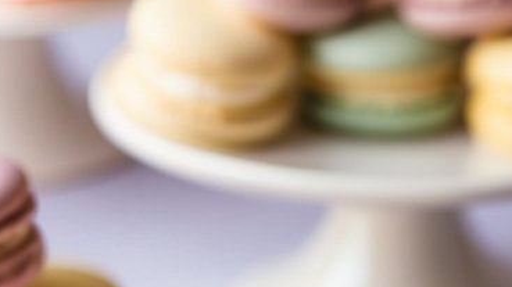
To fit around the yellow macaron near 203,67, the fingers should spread five centimetres.
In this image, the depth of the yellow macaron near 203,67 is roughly seventy-three centimetres.
